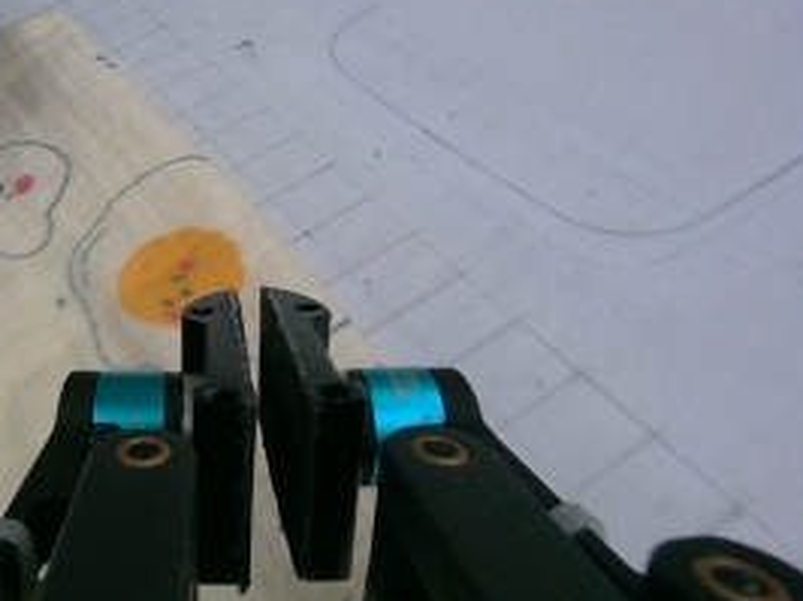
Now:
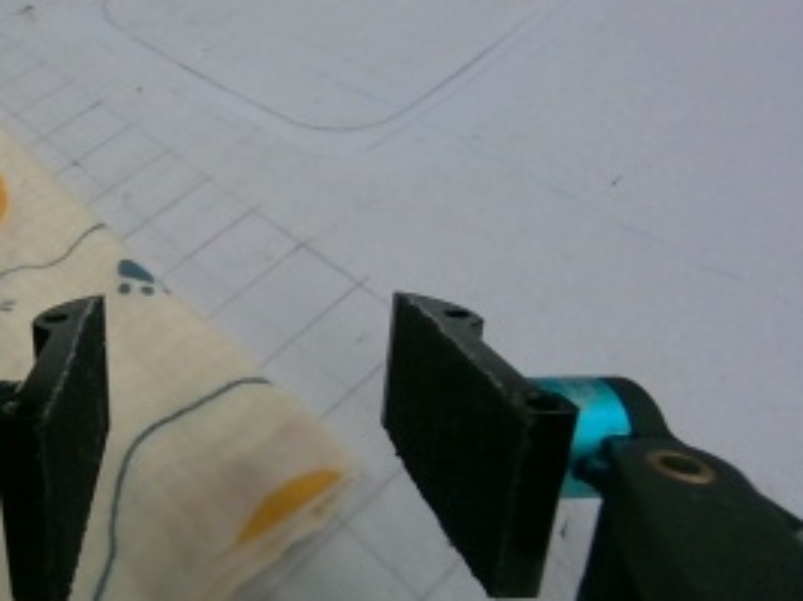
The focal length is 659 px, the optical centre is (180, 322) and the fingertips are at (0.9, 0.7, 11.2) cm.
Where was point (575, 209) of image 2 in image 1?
out of view
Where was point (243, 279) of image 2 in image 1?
[508, 406]
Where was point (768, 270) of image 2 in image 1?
out of view
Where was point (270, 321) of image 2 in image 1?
[543, 464]
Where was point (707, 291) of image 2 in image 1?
out of view
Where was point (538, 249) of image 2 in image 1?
out of view
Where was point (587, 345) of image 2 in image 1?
out of view
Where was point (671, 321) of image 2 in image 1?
out of view
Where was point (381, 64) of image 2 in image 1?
[670, 156]
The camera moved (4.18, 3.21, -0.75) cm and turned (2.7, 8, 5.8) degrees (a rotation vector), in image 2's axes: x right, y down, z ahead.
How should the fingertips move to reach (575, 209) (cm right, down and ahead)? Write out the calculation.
In image 1: out of view, so can't triangulate
Depth ≈ 16.8 cm
Right of the camera = (x - centre x) * depth / focal length = (575 - 180) * 16.8 / 659 = 10.1 cm
Down from the camera = (y - centre y) * depth / focal length = (209 - 322) * 16.8 / 659 = -2.9 cm
From the fingertips = (right, down, depth) - fingertips = (10.1, -2.9, 16.8) - (0.9, 0.7, 11.2) = (9.2, -3.6, 5.6) cm
Between the fingers? no
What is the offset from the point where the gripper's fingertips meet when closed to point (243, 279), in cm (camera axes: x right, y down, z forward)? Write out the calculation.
In image 1: (508, 406)
Lens distortion: small
Corrected for the turn = (508, 406) rotated by (-2.7, -8, -5.8) degrees = (409, 405)
Disparity in x = 409 - 243 = 166 px
Pixels from centre = 409 - 180 = 229 px
Depth = (focal length * move right - pixels from centre * move ahead) / disparity = (659 * 4.18 - 229 * (-0.75)) / 166 = (2754.62 - (-171.75)) / 166 = 2926.37 / 166 = 17.6 cm
Right of the camera = (x - centre x) * depth / focal length = (243 - 180) * 17.6 / 659 = 1.7 cm
Down from the camera = (y - centre y) * depth / focal length = (279 - 322) * 17.6 / 659 = -1.1 cm
From the fingertips = (right, down, depth) - fingertips = (1.7, -1.1, 17.6) - (0.9, 0.7, 11.2) = (0.8, -1.8, 6.4) cm
Between the fingers? no
